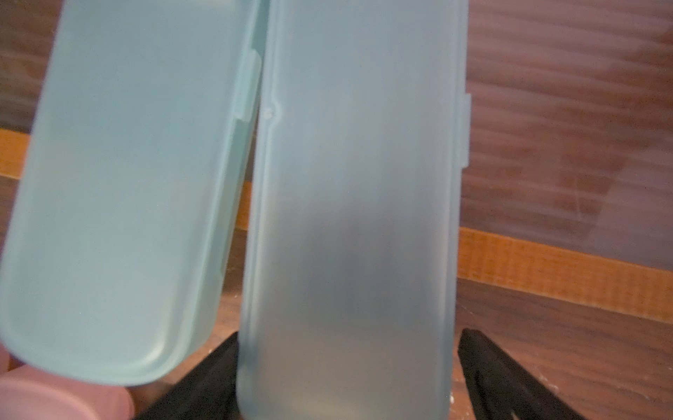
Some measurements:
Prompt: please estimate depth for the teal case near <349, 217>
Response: 9 cm

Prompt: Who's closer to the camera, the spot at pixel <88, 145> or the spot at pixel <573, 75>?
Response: the spot at pixel <88, 145>

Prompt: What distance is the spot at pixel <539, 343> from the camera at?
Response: 12 cm

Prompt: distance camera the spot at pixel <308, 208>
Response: 9 cm

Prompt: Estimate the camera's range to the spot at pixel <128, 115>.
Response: 9 cm

